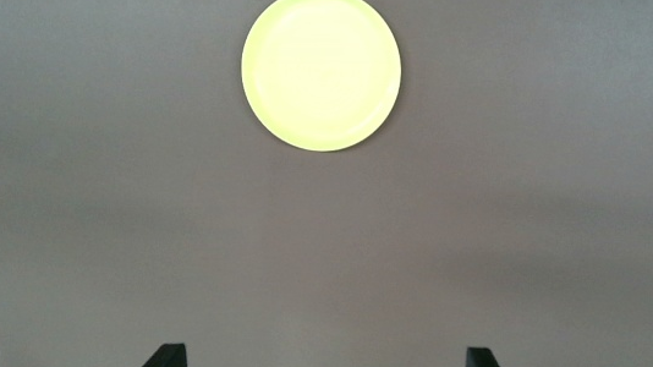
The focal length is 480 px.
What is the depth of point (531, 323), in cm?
64.0
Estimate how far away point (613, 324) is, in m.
0.638
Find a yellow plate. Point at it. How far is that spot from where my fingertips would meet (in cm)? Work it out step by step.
Where the fingertips would meet: at (331, 359), depth: about 16.4 cm
Yellow plate: at (319, 53), depth: about 55.7 cm
Ahead = object depth - fingertip depth = 55.7 - 16.4 = 39.3 cm
Right of the fingertips: about -4.0 cm
Down from the fingertips: about -21.7 cm
Total distance = sqrt(ahead^2 + right^2 + down^2) = sqrt(39.3^2 + (-4.0)^2 + (-21.7)^2) = 45.1 cm
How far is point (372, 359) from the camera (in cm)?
65.9
